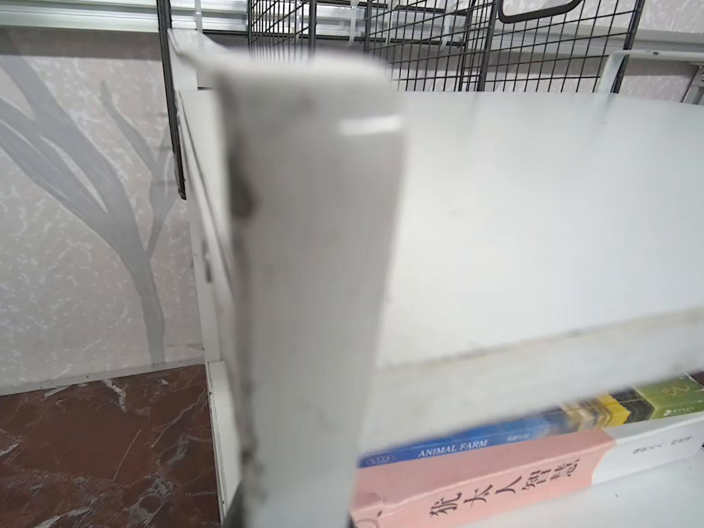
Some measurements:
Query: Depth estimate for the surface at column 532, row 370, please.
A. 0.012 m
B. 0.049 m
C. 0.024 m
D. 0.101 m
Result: B
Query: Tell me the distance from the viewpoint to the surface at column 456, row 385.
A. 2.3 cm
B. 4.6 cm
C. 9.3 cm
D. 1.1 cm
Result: B
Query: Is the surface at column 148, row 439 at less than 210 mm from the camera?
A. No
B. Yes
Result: A
